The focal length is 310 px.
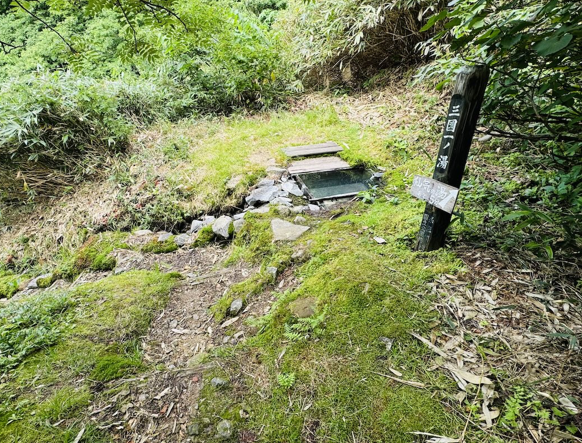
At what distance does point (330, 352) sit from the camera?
1.82 metres

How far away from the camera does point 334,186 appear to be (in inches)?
156

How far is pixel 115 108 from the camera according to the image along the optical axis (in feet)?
18.3

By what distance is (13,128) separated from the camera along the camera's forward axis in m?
4.63

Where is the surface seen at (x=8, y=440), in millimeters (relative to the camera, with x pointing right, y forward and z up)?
(-1395, 1608, -1081)

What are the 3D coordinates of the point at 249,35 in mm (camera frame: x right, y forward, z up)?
(-864, 6583, 3945)

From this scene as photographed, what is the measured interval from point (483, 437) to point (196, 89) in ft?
23.1

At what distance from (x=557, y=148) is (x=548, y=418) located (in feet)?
6.56

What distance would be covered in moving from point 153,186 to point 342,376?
3.98 metres

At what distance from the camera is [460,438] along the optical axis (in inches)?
52.4

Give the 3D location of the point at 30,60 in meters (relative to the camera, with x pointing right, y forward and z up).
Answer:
(-8.94, 10.92, 5.55)

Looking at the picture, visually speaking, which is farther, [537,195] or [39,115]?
[39,115]

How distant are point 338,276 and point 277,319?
0.53 meters

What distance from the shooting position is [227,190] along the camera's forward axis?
14.1 feet

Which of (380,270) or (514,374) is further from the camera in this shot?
(380,270)

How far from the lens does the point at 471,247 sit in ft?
7.40

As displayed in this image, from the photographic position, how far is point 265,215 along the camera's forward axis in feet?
11.6

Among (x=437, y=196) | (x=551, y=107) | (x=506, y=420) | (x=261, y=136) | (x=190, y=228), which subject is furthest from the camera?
(x=261, y=136)

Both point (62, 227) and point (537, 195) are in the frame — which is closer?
point (537, 195)

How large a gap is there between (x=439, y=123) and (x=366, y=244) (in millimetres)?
2669

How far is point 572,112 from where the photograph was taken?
6.43 ft

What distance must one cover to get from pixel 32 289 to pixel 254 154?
335 centimetres

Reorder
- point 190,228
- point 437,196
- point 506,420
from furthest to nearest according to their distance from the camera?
point 190,228
point 437,196
point 506,420
